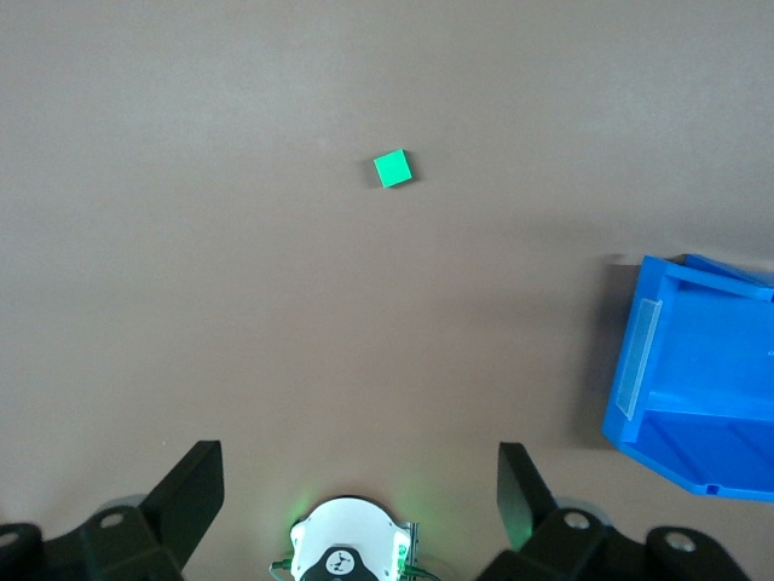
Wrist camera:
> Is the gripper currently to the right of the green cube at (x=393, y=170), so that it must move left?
no
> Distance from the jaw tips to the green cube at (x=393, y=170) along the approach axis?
That'd be 39.9 cm.
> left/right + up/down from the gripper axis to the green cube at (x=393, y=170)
It's 1.3 cm right and 17.4 cm up in the gripper's frame.
